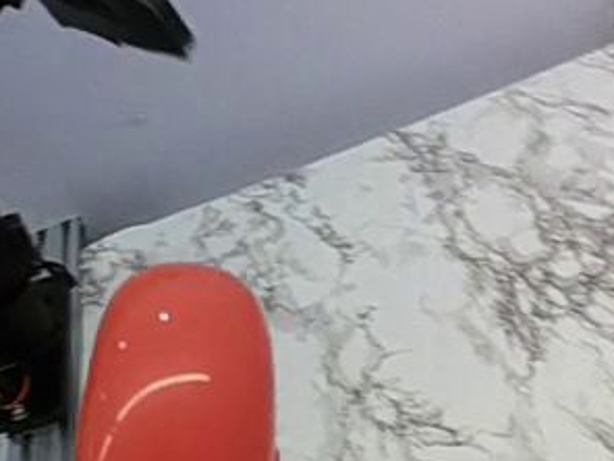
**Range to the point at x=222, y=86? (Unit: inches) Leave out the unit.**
29.1

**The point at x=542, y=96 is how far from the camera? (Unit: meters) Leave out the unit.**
0.718

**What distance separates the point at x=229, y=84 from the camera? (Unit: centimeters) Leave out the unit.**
74.0

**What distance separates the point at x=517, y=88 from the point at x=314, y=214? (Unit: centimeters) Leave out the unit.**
28.3

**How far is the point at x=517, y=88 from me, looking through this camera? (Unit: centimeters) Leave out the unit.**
75.1

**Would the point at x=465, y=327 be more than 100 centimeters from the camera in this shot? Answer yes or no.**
no

